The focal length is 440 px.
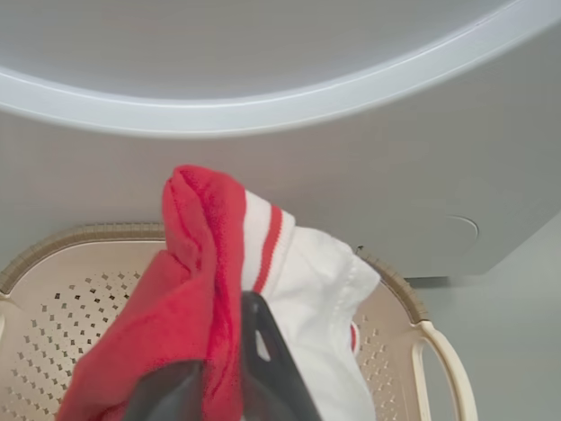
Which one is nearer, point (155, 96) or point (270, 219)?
point (270, 219)

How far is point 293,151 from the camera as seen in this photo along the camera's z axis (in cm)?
24.3

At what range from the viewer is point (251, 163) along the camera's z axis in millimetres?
246

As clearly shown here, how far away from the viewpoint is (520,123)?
0.256m

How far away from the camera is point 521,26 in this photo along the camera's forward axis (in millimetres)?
204

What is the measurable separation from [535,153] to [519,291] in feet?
0.728

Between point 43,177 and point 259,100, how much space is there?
0.411 feet

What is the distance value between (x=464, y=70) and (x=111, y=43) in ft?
0.526

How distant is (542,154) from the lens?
0.937 ft

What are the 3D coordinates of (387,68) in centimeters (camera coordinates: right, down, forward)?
(5.0, -6.8, 22.1)

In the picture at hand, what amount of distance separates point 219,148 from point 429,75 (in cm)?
10.6

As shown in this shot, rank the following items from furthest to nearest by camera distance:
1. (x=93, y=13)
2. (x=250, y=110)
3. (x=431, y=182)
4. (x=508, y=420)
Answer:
(x=508, y=420), (x=431, y=182), (x=250, y=110), (x=93, y=13)

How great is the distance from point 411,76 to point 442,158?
2.81 inches

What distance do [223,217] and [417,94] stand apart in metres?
0.162

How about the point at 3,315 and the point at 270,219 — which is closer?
the point at 270,219

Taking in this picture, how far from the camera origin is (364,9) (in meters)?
0.197

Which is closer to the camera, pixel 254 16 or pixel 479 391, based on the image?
pixel 254 16

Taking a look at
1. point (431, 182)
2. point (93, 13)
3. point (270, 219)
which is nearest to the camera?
point (270, 219)

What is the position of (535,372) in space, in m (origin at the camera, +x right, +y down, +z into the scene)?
(0.223, 0.144, 0.409)

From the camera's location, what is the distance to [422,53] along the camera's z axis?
217 mm

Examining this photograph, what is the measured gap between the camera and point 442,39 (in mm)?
214

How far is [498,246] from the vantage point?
39.7cm

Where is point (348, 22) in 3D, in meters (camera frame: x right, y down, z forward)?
(0.030, -0.083, 0.201)
